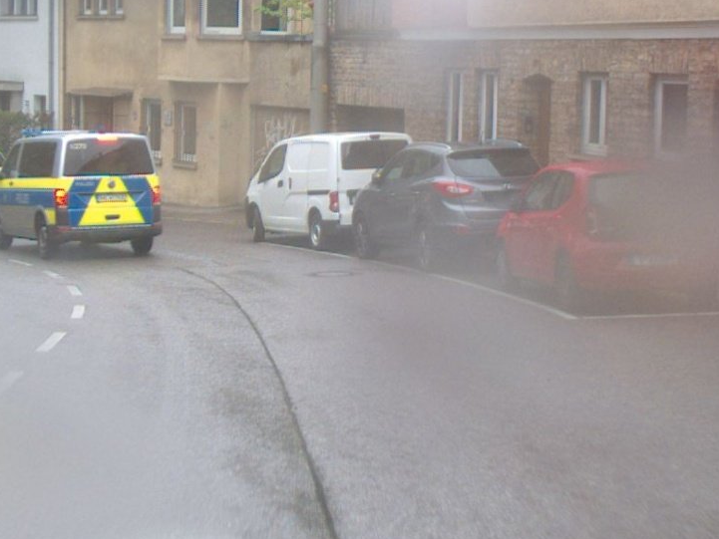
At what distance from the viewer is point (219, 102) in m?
36.5

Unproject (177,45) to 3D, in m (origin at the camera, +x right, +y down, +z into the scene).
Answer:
(-4.21, -4.93, 36.89)

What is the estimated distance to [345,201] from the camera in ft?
84.5

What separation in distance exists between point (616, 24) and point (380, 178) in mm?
4128

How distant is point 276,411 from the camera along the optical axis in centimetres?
1011

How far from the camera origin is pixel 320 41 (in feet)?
110

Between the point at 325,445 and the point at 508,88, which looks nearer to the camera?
the point at 325,445

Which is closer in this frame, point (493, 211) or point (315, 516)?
point (315, 516)

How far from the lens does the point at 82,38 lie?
41.8 meters

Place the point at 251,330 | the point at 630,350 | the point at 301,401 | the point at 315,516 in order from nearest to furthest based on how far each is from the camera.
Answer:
the point at 315,516
the point at 301,401
the point at 630,350
the point at 251,330

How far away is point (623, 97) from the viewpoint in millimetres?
23828

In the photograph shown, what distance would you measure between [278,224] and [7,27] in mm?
20125

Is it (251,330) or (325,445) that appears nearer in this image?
(325,445)

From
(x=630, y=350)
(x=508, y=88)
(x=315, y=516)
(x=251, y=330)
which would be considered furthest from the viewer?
(x=508, y=88)

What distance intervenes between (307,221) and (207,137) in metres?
10.7

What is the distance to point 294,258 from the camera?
24266 millimetres

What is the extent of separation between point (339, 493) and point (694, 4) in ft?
49.7

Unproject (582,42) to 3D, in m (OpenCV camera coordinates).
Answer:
(3.47, -3.36, 24.89)

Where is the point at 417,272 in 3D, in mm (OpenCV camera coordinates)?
(756, 30, 21196)

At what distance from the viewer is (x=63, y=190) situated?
83.1ft

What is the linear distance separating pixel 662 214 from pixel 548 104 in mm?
10346

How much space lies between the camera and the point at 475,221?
68.9ft

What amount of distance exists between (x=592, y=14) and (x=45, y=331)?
11.9 metres
